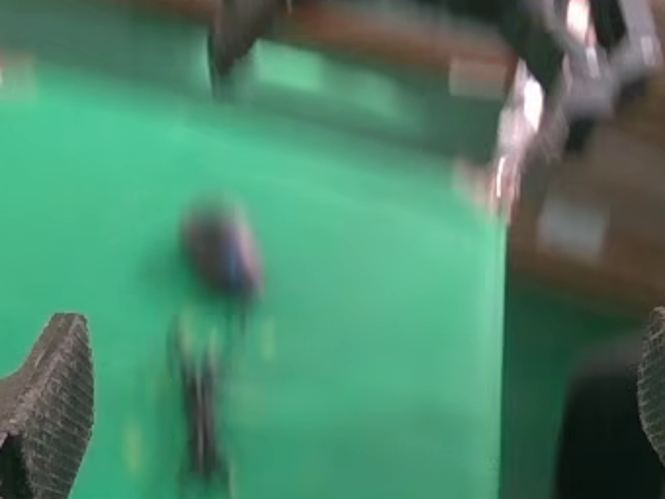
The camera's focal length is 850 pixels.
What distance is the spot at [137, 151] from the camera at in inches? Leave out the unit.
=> 23.5
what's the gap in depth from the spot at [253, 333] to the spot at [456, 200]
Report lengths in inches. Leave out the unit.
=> 4.7
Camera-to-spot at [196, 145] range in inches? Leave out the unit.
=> 24.1
